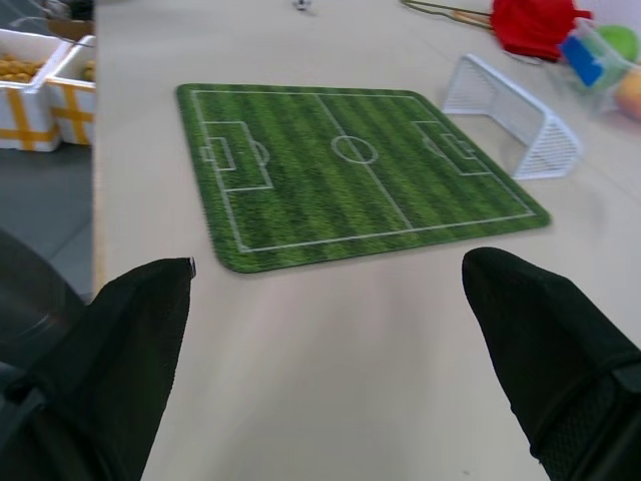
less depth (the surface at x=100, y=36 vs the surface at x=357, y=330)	the surface at x=357, y=330
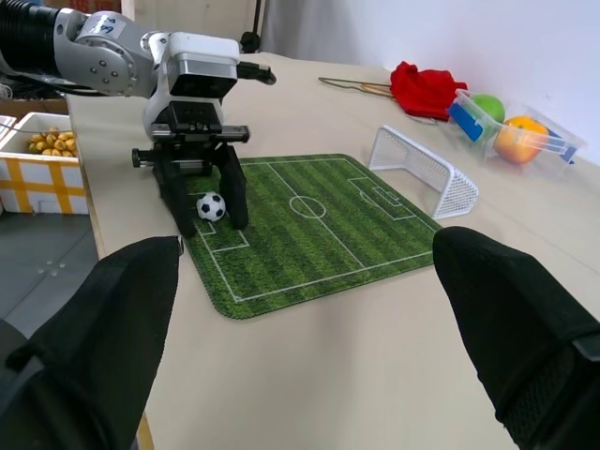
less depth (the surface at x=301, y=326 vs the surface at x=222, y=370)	the surface at x=222, y=370
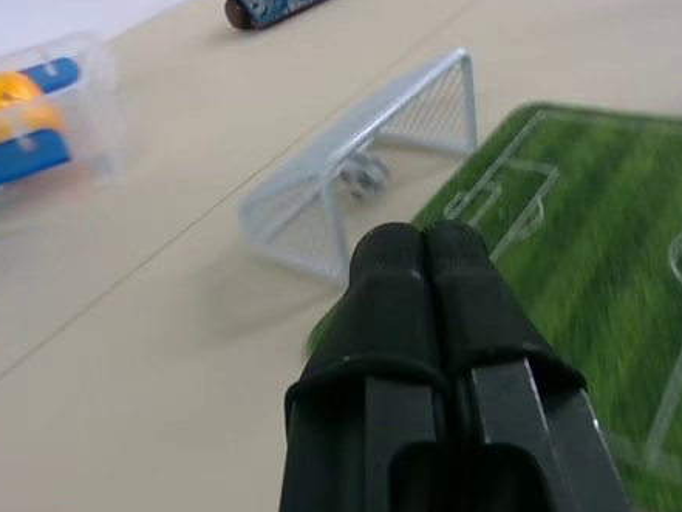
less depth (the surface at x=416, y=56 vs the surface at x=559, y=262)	the surface at x=559, y=262
